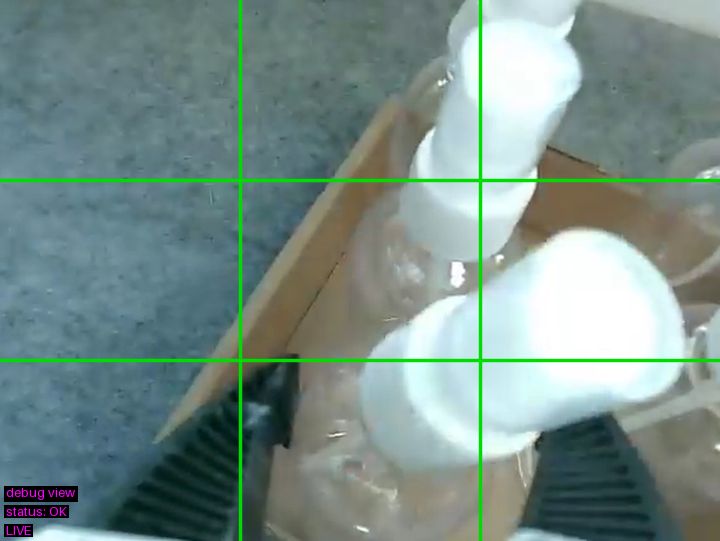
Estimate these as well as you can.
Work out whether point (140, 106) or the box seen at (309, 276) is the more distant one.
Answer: point (140, 106)
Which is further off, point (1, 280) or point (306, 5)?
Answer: point (306, 5)
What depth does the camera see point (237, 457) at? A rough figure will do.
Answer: 91 millimeters
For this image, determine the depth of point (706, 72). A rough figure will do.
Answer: 289 millimeters
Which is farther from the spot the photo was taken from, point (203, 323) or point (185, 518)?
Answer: point (203, 323)
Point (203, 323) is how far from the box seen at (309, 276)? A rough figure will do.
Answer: 47 millimeters
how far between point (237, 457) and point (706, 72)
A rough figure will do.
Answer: 308 millimeters
